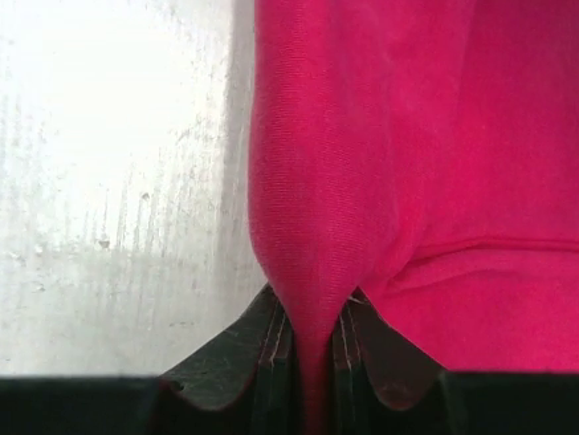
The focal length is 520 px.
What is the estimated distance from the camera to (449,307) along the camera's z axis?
0.565 feet

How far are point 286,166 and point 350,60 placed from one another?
0.050m

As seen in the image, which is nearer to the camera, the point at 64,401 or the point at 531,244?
the point at 64,401

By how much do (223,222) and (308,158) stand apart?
62 mm

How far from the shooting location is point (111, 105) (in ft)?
0.584

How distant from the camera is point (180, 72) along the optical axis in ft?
0.589

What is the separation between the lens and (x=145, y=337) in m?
0.177

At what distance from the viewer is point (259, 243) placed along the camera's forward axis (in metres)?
0.123

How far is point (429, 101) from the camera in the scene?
17.1cm

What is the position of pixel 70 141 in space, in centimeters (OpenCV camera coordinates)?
(-7.3, -2.5, 17.7)

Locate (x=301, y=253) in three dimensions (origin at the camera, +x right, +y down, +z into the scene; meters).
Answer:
(0.003, 0.008, 0.117)

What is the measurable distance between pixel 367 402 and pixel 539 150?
149mm

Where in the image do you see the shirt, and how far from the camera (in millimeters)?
(558, 101), 182 millimeters

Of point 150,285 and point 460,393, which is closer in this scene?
point 460,393

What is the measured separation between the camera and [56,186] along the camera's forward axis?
17.6cm

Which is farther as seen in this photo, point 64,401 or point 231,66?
point 231,66

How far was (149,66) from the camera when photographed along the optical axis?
0.587 ft

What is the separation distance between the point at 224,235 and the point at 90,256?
0.045 metres
